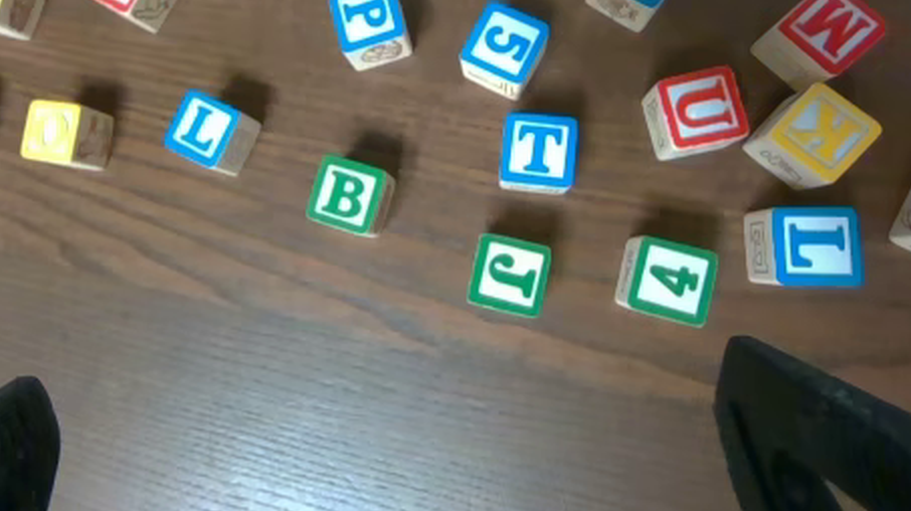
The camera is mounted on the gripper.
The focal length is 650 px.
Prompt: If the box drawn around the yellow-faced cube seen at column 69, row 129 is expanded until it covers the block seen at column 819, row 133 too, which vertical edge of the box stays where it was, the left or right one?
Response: left

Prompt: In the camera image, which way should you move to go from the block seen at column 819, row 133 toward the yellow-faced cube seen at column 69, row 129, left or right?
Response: left

